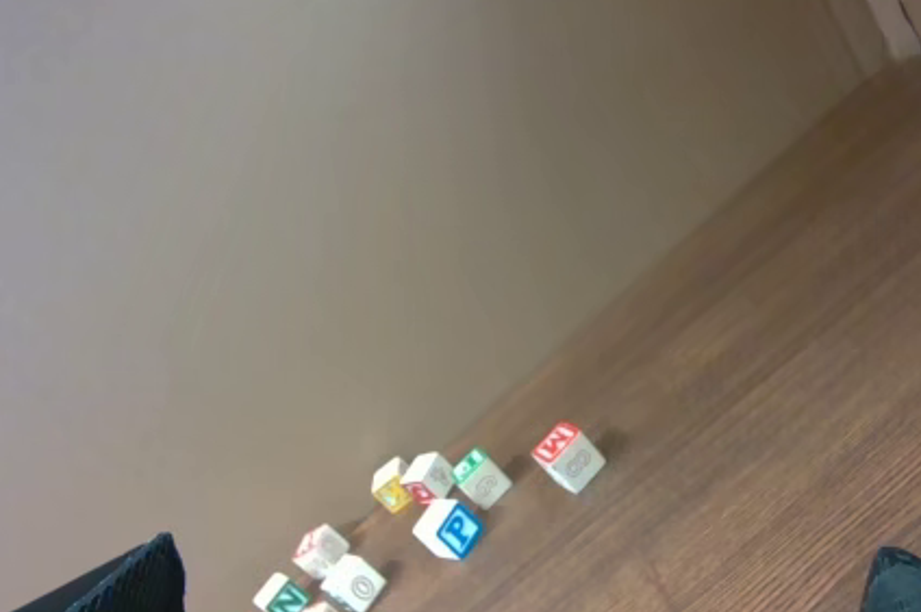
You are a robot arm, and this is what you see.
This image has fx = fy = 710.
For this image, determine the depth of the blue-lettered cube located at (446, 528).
48.8 cm

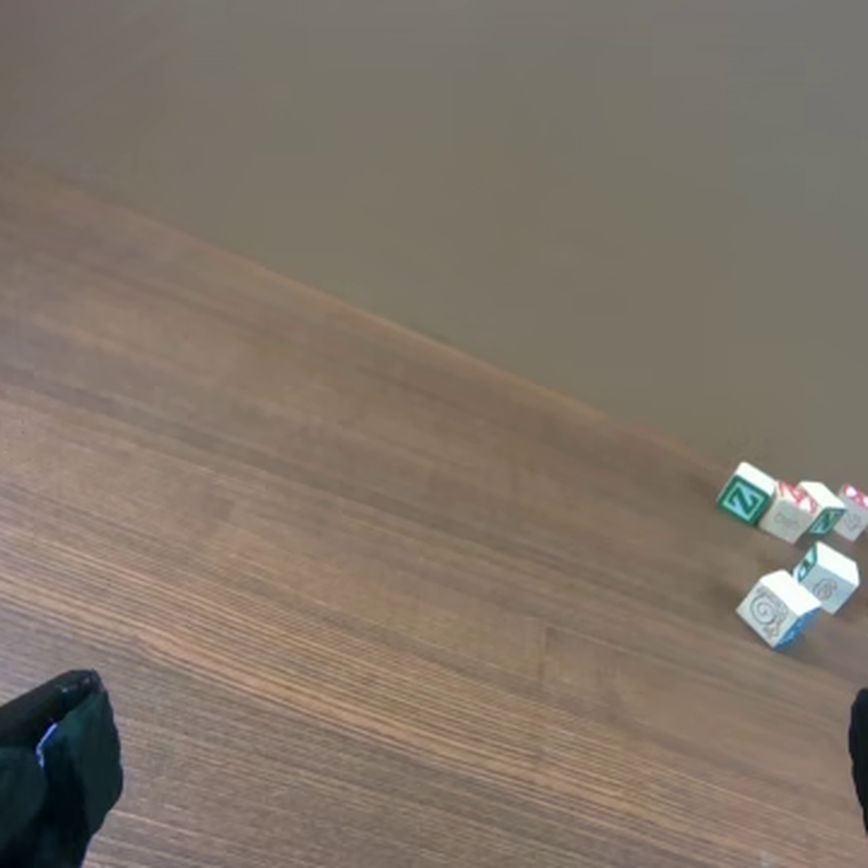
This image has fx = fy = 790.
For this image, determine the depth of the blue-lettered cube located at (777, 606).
45.3 cm

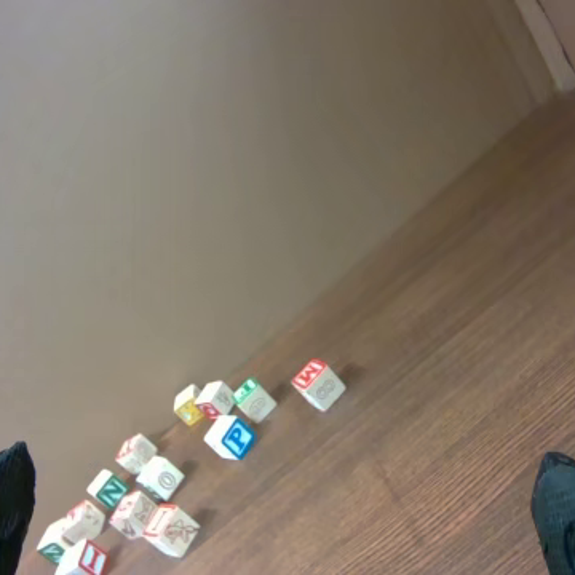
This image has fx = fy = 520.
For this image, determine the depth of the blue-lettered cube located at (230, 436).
49.0 cm

